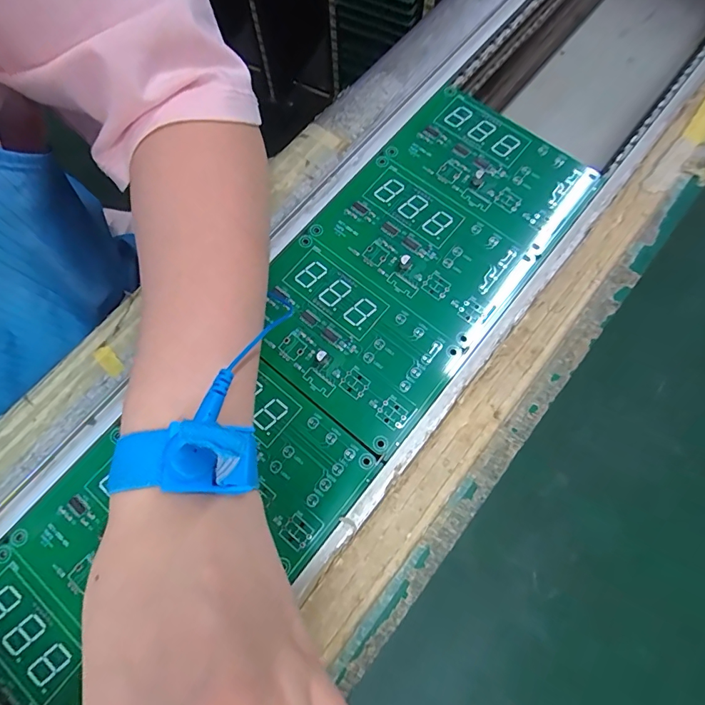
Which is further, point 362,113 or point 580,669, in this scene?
point 362,113

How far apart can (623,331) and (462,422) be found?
10.4 cm

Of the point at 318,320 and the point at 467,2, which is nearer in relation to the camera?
the point at 318,320

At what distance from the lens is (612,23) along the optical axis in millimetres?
462

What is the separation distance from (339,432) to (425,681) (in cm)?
11.9

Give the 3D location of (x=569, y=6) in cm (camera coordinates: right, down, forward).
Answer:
(17.9, -28.7, 35.9)

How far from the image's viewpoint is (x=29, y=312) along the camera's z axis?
23.6 cm

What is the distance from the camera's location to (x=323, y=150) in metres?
0.280

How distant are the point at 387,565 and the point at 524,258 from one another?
0.191 metres

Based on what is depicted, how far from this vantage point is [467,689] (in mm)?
205

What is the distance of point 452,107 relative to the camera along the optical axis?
12.02 inches

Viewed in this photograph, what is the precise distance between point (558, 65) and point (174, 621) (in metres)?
0.628

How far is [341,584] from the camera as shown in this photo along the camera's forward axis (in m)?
0.214

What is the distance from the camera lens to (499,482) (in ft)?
0.736

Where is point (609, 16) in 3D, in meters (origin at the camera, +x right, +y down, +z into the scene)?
(0.272, -0.355, 0.459)

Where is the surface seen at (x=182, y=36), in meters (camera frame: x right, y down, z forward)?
(-0.079, -0.146, 0.196)

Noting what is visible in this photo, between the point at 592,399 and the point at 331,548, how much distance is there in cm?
15.6

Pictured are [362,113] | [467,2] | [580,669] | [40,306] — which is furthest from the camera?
[467,2]

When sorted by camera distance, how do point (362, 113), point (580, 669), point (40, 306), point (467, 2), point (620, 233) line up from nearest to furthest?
1. point (580, 669)
2. point (40, 306)
3. point (620, 233)
4. point (362, 113)
5. point (467, 2)

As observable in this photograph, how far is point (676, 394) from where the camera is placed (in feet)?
0.780

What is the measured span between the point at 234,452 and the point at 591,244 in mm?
239

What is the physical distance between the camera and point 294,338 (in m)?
0.257

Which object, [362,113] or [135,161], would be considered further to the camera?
[362,113]
